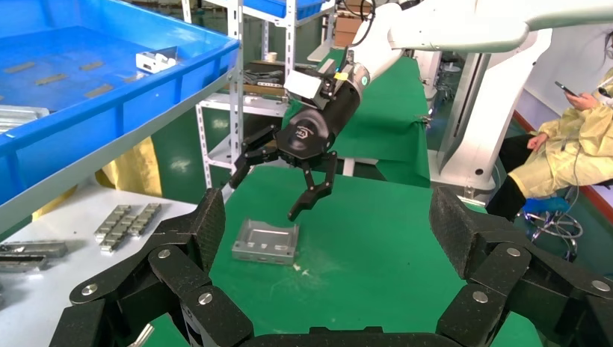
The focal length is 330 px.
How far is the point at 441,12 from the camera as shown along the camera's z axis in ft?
1.572

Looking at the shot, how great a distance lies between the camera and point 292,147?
0.418 metres

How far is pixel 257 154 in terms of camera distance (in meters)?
0.435

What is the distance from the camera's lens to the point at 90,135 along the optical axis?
301 millimetres

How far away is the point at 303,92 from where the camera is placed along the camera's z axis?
43.0cm

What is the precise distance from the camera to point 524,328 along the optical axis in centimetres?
44.5

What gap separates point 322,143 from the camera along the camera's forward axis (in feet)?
1.375

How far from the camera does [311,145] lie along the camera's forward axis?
1.369 feet
